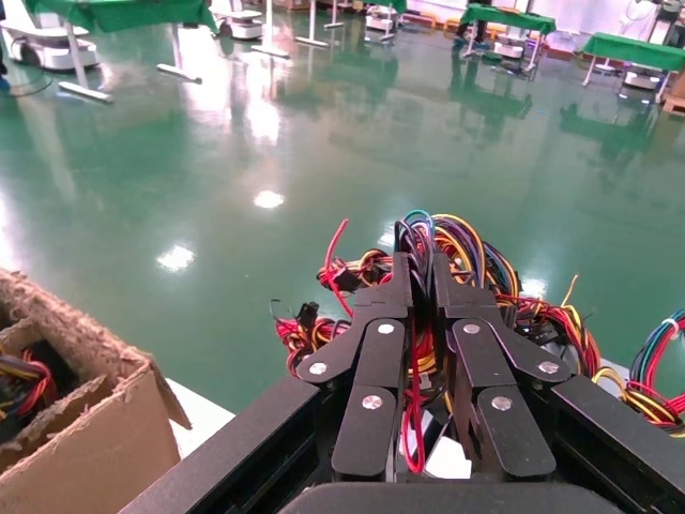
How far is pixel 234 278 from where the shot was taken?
1626 mm

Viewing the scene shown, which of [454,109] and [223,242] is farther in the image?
[454,109]

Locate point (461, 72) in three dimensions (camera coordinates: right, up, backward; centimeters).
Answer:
(97.9, 151.3, -375.9)

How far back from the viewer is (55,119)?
8.594 feet

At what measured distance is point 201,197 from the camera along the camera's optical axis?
204.4cm

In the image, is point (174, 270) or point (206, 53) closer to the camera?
point (174, 270)

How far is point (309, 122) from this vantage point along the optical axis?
2.75 m

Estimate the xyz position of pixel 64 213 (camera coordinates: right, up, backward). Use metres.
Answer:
(-1.063, 0.166, -1.907)

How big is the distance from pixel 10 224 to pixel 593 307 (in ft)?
7.00

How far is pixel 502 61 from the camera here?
413.0 cm

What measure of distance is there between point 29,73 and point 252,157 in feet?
6.07

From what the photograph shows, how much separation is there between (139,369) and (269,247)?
139.7cm

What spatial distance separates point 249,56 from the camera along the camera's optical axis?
12.385 ft

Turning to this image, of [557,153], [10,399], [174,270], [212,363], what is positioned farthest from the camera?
[557,153]

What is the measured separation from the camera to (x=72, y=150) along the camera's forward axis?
2.34 meters

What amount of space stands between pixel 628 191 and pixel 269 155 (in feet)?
6.01

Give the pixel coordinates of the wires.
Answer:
(447, 241)

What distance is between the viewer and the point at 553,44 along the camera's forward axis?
14.207 ft
